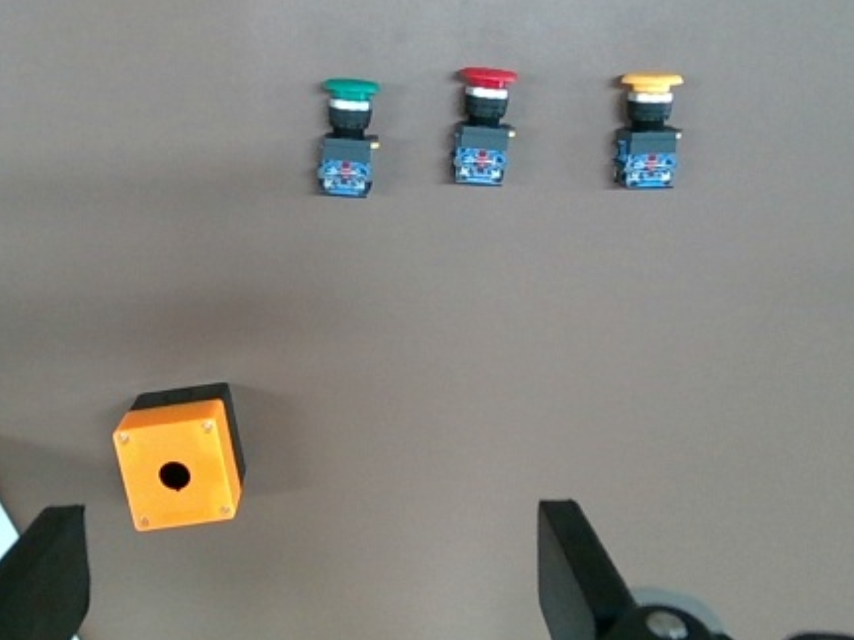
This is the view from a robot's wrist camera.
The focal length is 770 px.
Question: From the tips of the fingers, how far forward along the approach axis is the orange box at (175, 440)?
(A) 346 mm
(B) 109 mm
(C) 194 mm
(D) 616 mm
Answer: (A) 346 mm

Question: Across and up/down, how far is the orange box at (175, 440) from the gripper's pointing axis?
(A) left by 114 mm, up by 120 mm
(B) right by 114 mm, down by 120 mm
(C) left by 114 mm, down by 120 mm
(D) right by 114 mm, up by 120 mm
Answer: (C) left by 114 mm, down by 120 mm

